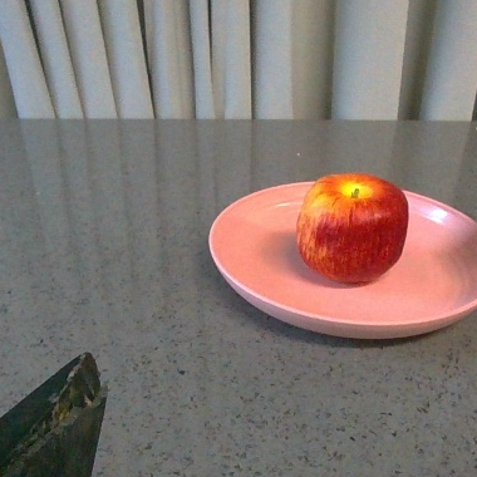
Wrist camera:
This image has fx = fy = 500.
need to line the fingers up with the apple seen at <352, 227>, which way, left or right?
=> right
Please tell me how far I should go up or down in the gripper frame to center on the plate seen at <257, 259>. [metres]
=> down by 0.111
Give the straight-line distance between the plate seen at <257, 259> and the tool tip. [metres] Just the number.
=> 0.254
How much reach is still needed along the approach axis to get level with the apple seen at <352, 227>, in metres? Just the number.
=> 0.185
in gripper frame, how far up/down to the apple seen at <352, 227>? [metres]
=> down by 0.064
